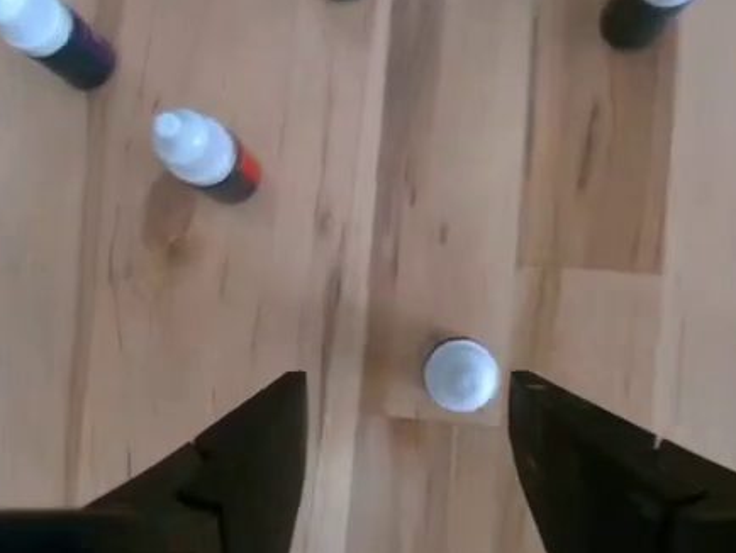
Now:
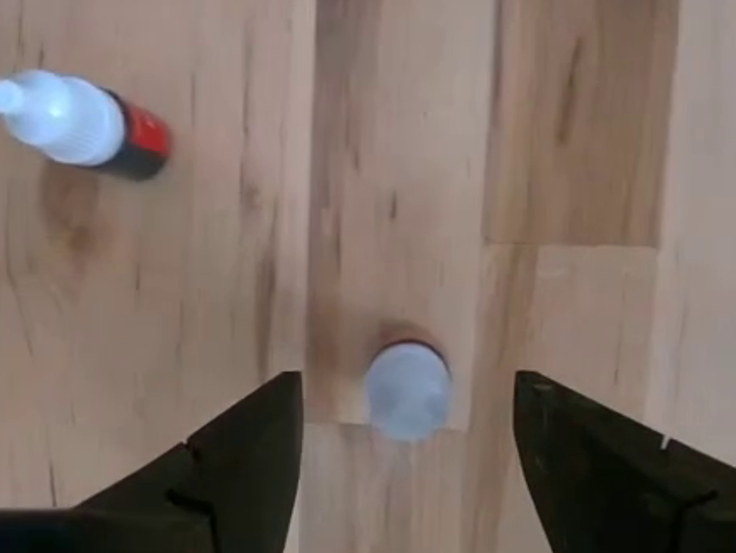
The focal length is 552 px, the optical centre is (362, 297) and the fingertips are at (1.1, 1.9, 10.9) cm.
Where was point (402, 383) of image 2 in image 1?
[447, 381]
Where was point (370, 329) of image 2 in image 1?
[420, 334]
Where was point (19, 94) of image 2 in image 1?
[178, 123]
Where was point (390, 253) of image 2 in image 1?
[439, 271]
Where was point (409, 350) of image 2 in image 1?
[454, 351]
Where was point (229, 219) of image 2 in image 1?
[305, 239]
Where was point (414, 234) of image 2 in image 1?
[460, 256]
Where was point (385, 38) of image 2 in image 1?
[440, 100]
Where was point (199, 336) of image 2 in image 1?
[271, 337]
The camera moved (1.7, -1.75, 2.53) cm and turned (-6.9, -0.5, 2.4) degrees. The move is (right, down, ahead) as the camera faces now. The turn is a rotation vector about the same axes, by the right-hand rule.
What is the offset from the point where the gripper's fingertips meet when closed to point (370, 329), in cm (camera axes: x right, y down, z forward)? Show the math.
In image 1: (420, 334)
Lens distortion: small
Without the rotation = (420, 334) rotated by (6.9, 0.5, -2.4) degrees = (425, 265)
Parallax in y = 265 - 329 = -64 px
Pixels from centre = 265 - 297 = -32 px
Depth = (focal length * move down - pixels from centre * move ahead) / parallax = (552 * (-1.75) - (-32) * 2.53) / (-64) = (-966 - (-80.96)) / (-64) = -885.04 / (-64) = 13.8 cm
Right of the camera = (x - centre x) * depth / focal length = (370 - 362) * 13.8 / 552 = 0.2 cm
Down from the camera = (y - centre y) * depth / focal length = (329 - 297) * 13.8 / 552 = 0.8 cm
Offset = (right, down, depth) - fingertips = (0.2, 0.8, 13.8) - (1.1, 1.9, 10.9) = (-0.9, -1.1, 2.9) cm
Is that point where the fingertips would close? no
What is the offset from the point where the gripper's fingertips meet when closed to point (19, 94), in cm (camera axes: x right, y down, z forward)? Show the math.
In image 1: (178, 123)
Lens distortion: small
Without the rotation = (178, 123) rotated by (6.9, 0.5, -2.4) degrees = (166, 56)
Parallax in x = 166 - 19 = 147 px
Pixels from centre = 166 - 362 = -196 px
Depth = (focal length * move right - pixels from centre * move ahead) / parallax = (552 * 1.7 - (-196) * 2.53) / 147 = (938.4 - (-495.88)) / 147 = 1434.28 / 147 = 9.8 cm
Right of the camera = (x - centre x) * depth / focal length = (19 - 362) * 9.8 / 552 = -6.1 cm
Down from the camera = (y - centre y) * depth / focal length = (94 - 297) * 9.8 / 552 = -3.6 cm
Offset = (right, down, depth) - fingertips = (-6.1, -3.6, 9.8) - (1.1, 1.9, 10.9) = (-7.2, -5.5, -1.1) cm
Is that point where the fingertips would close? no
